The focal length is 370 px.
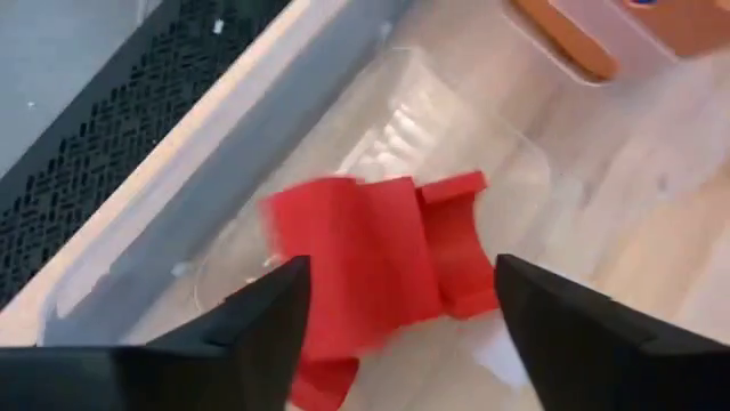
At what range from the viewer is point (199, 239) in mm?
163

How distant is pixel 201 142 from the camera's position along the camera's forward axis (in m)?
0.138

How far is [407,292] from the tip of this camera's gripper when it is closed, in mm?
38

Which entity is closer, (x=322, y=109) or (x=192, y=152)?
(x=192, y=152)

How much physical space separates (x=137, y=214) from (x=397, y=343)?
126mm

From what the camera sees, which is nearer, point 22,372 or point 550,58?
point 22,372

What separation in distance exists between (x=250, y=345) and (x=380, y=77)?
156 millimetres

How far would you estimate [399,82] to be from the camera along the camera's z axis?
0.190m

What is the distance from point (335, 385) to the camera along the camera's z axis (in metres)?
0.141

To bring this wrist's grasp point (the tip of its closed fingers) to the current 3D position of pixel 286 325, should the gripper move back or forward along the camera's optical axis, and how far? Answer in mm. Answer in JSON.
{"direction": "back", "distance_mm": 26}

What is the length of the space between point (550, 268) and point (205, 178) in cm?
17.4

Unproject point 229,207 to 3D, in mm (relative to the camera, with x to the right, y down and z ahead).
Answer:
(-64, -1, 169)

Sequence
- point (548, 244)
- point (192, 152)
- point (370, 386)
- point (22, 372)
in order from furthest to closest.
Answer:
point (548, 244) → point (370, 386) → point (192, 152) → point (22, 372)

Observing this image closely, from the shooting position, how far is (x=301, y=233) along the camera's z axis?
0.429ft

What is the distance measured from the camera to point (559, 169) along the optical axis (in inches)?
7.94

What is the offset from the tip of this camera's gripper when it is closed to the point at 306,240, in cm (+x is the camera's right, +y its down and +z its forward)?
(-3.2, -0.8, 2.1)

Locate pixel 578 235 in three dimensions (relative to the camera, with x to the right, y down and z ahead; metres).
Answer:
(0.115, 0.014, 0.200)

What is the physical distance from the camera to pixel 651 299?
0.204m

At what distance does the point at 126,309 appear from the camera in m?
0.154

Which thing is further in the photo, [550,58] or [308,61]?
[550,58]

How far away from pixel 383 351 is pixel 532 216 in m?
0.104

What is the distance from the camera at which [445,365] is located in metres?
0.183

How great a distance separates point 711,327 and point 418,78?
0.217 metres

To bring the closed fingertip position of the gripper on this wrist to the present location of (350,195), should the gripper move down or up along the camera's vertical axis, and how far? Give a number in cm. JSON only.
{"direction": "up", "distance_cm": 2.4}

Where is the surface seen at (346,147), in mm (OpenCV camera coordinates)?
(-11, -30, 182)

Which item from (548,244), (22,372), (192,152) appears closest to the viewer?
(22,372)

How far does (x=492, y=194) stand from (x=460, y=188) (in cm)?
4.6
